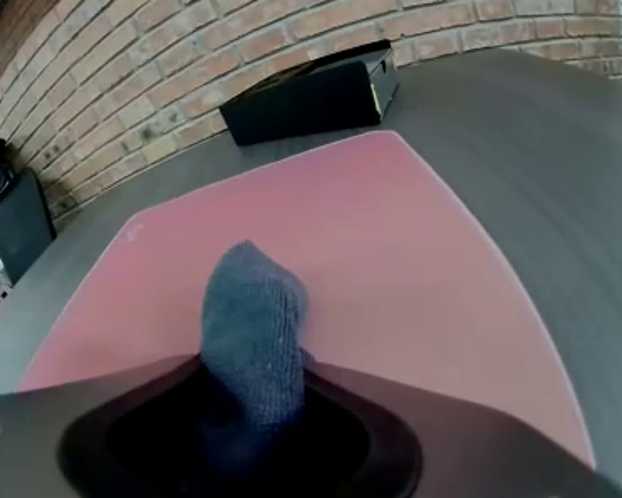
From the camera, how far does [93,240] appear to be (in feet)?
1.123

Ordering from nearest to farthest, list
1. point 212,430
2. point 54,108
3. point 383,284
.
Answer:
point 212,430 → point 383,284 → point 54,108

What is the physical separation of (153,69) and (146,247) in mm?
485

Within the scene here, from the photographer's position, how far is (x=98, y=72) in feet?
1.314

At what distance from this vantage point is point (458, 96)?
30.1cm

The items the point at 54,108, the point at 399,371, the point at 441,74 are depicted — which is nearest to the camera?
the point at 399,371

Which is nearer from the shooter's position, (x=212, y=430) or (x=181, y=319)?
(x=212, y=430)

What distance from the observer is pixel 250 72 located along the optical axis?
477 millimetres

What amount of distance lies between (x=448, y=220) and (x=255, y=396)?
152mm

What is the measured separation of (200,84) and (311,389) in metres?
0.632

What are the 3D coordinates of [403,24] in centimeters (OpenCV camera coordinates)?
(22.4, -46.3, 43.2)

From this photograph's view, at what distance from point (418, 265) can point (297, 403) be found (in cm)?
10.2

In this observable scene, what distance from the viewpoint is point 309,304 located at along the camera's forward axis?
5.81 inches

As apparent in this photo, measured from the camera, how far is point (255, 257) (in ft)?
0.358

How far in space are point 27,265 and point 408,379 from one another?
1137 millimetres

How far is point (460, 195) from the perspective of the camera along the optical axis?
17.6 cm

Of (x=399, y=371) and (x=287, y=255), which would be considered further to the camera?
(x=287, y=255)

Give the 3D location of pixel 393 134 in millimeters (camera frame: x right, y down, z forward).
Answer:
(95, -123, 269)

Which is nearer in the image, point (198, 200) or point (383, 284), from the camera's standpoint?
point (383, 284)

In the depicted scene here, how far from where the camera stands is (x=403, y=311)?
129 mm

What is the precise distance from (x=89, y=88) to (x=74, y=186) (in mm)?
368

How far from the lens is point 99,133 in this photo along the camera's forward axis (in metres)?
0.505

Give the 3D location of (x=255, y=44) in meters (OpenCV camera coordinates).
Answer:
(-0.095, -0.436, 0.437)
